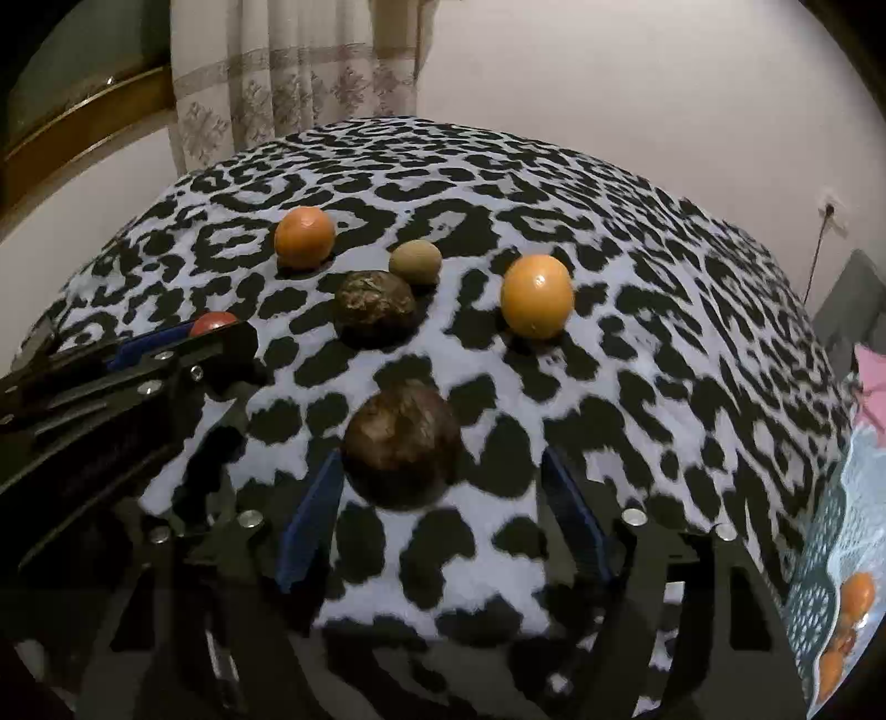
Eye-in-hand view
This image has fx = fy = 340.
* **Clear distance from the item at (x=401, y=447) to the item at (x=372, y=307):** 4cm
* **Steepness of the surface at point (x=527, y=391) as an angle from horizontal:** 0°
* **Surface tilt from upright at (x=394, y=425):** 77°
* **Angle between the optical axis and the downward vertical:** 37°
